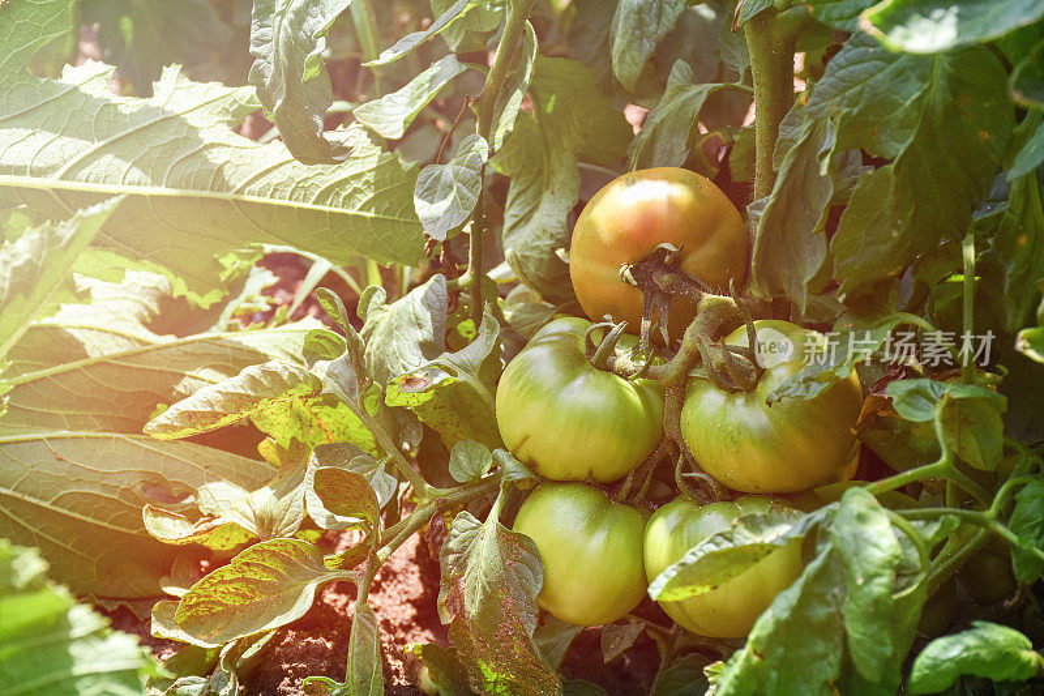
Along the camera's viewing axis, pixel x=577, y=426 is 49.8 centimetres out.
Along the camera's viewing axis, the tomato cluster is 50.2 centimetres out.
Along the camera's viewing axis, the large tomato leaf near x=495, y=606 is 49.6 centimetres out.
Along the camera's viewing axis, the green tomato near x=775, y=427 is 46.9 centimetres out.
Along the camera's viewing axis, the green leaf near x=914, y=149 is 45.2 centimetres out.
